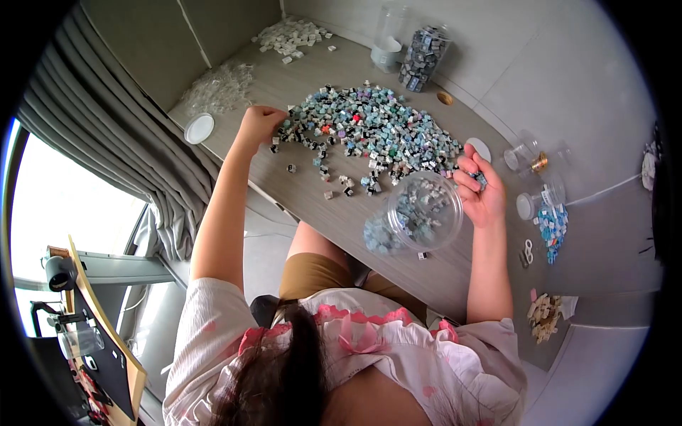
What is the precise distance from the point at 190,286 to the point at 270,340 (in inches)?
5.69

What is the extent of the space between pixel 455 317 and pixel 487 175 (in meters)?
0.29

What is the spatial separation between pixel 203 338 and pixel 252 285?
1.02 m

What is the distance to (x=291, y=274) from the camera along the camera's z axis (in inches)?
21.29

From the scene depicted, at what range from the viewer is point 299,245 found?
2.013 feet

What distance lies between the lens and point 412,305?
1.595 feet

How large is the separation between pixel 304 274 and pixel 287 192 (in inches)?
9.16

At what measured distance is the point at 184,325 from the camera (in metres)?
0.20

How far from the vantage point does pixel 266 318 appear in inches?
15.81

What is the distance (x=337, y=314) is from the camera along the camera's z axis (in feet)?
0.90

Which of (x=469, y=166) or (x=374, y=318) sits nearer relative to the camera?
(x=469, y=166)

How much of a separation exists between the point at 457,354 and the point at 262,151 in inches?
18.36

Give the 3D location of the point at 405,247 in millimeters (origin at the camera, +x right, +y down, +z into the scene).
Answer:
(126, 66, 386)

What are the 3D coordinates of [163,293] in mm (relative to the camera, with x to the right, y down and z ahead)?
(-1256, 596, 1122)

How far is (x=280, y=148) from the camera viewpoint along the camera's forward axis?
417 mm

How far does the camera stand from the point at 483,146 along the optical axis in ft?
1.43

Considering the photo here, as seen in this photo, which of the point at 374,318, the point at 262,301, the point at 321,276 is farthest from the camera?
the point at 321,276

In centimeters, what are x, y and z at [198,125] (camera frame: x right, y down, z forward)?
(-33.5, -20.6, 42.0)

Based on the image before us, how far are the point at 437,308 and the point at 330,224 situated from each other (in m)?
0.27

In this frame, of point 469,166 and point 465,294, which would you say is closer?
point 469,166

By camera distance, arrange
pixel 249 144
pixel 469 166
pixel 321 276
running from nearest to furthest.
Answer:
pixel 469 166 < pixel 249 144 < pixel 321 276

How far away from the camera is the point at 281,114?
39.0 centimetres
